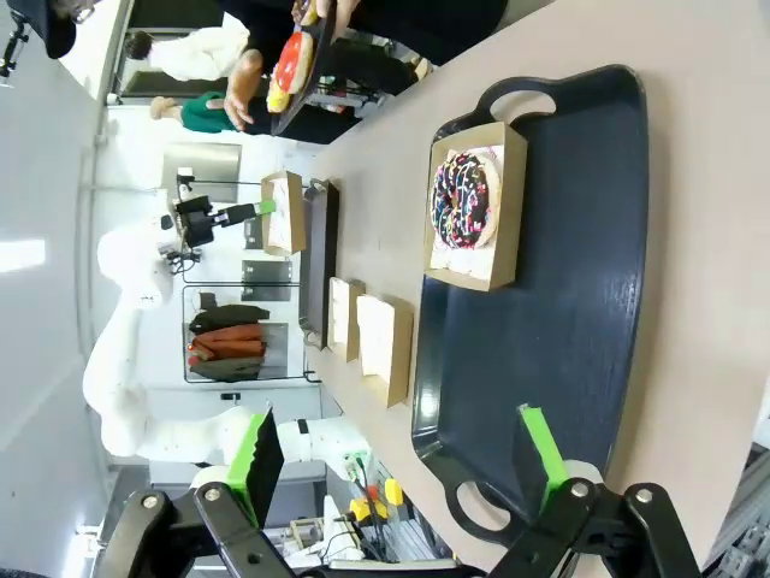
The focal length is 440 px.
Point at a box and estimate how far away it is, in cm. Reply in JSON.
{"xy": [498, 253], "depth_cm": 35.8}
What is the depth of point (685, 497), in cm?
21.1
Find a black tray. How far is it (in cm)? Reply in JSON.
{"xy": [544, 342], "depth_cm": 34.5}
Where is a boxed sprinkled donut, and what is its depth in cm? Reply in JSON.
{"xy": [477, 163], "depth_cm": 37.3}
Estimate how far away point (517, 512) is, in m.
0.361
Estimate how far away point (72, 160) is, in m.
2.969
